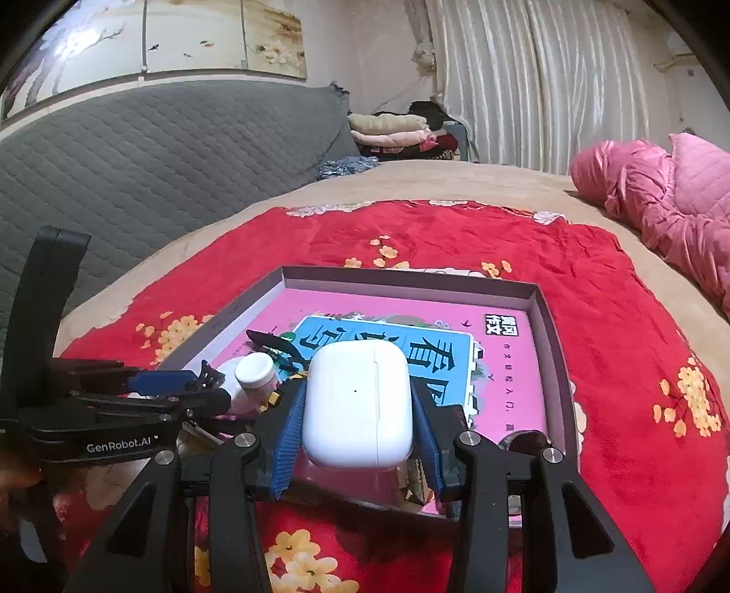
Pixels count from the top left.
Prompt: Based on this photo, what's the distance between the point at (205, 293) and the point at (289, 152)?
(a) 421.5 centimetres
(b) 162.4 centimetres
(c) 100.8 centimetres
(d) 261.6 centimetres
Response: c

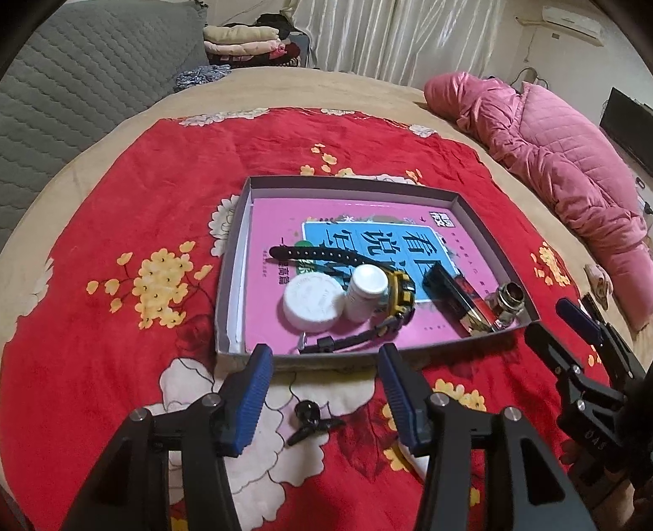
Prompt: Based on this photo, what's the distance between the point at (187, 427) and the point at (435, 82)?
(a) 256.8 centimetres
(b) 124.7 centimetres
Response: b

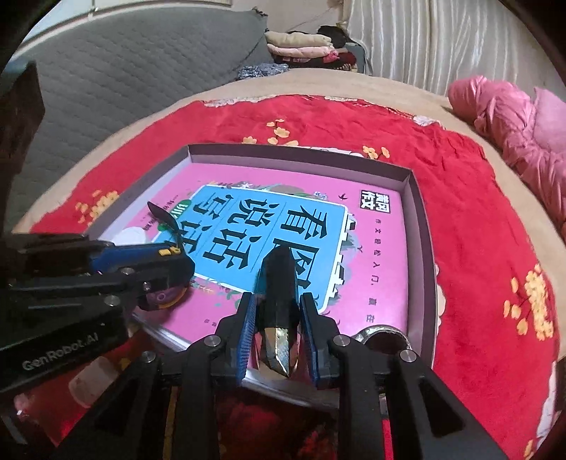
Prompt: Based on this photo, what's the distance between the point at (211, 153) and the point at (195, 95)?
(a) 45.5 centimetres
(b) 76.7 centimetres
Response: b

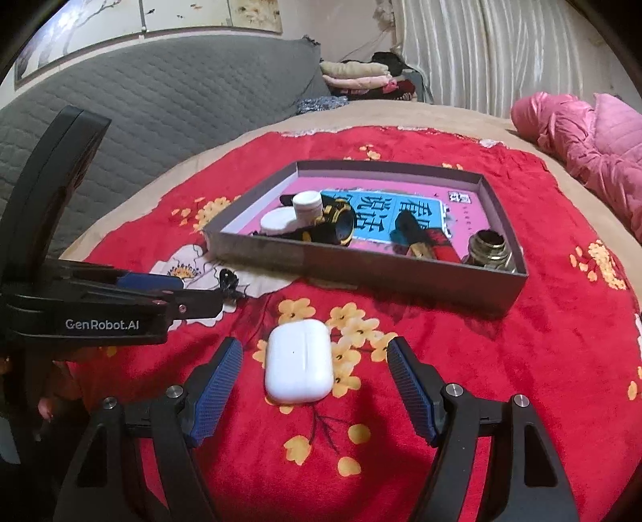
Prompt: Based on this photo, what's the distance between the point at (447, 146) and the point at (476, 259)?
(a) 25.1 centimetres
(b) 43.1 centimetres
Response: b

